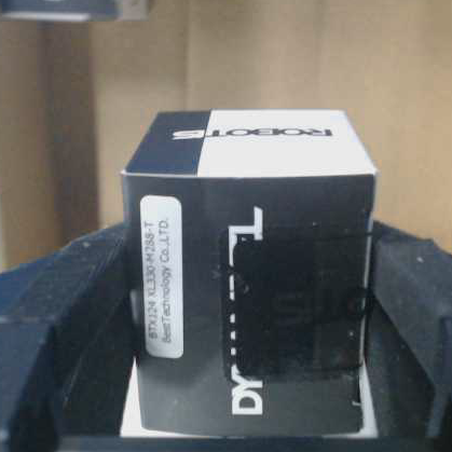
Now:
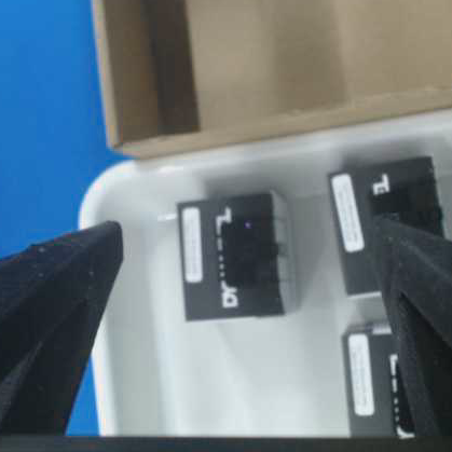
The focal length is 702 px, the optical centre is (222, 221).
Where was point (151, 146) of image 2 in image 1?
hidden
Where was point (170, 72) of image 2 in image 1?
[77, 204]
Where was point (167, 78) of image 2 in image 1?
[73, 209]
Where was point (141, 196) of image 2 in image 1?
hidden
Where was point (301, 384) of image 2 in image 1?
out of view
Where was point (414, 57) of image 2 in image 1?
hidden
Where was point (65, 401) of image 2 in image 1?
on the gripper
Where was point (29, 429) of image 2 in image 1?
on the gripper
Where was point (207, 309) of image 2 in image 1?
out of view
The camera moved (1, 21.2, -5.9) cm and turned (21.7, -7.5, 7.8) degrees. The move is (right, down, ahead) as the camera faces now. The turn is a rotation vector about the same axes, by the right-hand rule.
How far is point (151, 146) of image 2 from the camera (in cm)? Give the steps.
Match in image 1: hidden, so can't triangulate
Depth ≈ 32.4 cm
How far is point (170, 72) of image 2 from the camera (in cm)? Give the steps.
Match in image 1: (77, 204)
Lens distortion: small
Corrected for the turn = (77, 204) rotated by (-21.7, 7.5, -7.8) degrees = (183, 493)
Shift in y = 493 - 72 = 421 px
Pixels from centre = 493 - 221 = 272 px
Depth = (focal length × move down - pixels from centre × move ahead) / shift = (702 × 21.2 - 272 × (-5.9)) / 421 = (14882.4 - (-1604.8)) / 421 = 16487.2 / 421 = 39.2 cm
